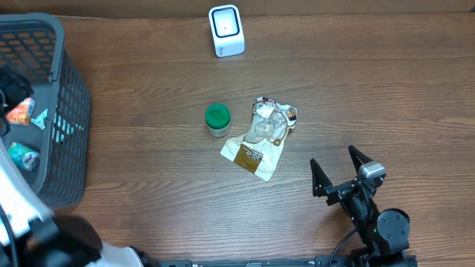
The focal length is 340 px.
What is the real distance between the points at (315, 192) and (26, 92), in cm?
58.7
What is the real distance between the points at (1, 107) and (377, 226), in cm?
67.2
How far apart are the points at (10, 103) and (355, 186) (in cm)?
66.2
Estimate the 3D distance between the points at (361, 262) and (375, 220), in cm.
11.8
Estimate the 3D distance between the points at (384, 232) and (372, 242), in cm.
7.9
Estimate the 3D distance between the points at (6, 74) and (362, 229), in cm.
71.4
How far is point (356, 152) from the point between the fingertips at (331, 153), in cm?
5.3
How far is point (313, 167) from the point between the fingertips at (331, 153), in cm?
5.4
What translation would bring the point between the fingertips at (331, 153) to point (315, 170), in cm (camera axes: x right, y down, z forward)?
-4.1, 3.4, -2.8
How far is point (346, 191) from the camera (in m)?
0.674
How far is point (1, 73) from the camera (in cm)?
58.4
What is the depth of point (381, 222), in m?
0.591
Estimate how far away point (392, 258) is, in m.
0.641
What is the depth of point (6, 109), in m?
0.596
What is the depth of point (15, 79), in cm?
59.6
